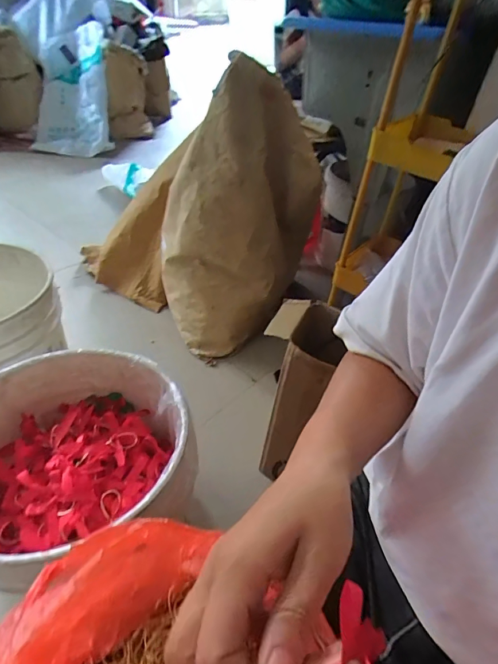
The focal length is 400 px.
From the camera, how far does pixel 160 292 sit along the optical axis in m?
1.240

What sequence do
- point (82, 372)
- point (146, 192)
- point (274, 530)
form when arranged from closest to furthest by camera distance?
point (274, 530) < point (82, 372) < point (146, 192)

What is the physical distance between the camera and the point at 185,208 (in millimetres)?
955

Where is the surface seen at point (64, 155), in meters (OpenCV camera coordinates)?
(-1.006, -0.966, 2.181)

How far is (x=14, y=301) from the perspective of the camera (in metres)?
0.900

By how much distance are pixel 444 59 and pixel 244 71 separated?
14.87 inches

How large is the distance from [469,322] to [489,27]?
798 mm

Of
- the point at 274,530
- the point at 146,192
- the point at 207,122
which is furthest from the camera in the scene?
the point at 146,192

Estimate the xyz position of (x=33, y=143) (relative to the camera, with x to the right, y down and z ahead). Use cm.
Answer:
(-121.9, -106.7, 226.2)

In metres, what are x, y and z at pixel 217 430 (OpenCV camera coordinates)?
(-0.074, 0.229, 0.926)

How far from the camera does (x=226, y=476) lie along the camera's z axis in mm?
843

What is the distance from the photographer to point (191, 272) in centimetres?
103.0

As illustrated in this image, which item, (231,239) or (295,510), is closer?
(295,510)

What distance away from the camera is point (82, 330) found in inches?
45.11

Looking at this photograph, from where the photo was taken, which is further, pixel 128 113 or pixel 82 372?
pixel 128 113

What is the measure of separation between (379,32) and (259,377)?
32.42 inches

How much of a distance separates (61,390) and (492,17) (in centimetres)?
99.2

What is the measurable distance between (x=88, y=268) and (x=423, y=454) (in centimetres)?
127.2

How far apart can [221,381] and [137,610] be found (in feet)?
2.544

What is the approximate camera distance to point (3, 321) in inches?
25.20

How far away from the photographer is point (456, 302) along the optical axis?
0.249 metres

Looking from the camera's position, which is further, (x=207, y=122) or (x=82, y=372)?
(x=207, y=122)

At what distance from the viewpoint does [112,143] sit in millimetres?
2317
